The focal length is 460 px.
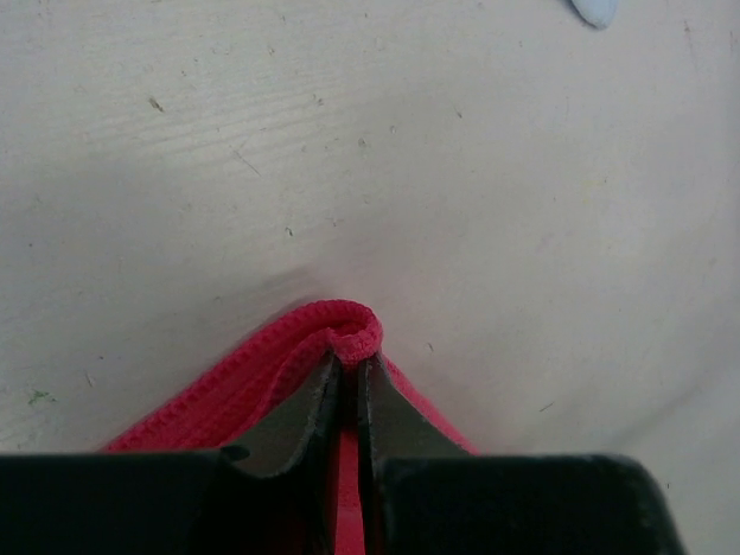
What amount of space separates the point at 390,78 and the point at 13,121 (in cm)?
11.2

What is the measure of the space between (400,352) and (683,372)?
0.210 metres

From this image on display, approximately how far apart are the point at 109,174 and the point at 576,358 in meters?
0.217

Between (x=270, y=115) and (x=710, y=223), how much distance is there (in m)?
0.266

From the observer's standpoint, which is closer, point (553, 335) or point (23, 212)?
point (23, 212)

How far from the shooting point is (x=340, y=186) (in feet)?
0.529

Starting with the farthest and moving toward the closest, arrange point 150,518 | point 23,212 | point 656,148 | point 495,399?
1. point 656,148
2. point 495,399
3. point 23,212
4. point 150,518

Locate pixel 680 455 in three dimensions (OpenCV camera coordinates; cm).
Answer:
(20.3, 11.7, 29.4)

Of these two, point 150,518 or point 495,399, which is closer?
point 150,518

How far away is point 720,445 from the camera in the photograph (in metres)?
0.317

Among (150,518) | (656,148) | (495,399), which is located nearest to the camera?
(150,518)

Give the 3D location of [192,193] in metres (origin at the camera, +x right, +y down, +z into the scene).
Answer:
(-0.054, -0.025, 0.141)

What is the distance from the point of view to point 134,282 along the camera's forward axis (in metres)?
0.137

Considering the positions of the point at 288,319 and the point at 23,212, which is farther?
the point at 288,319

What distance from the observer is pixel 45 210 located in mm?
125

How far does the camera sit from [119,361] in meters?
0.138

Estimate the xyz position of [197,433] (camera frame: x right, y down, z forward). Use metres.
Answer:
(-0.054, 0.049, 0.145)

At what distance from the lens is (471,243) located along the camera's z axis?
19.0 centimetres

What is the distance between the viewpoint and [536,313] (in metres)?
0.214

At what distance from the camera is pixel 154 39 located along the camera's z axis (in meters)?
0.130

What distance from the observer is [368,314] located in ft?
0.494

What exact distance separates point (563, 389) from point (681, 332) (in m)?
0.101
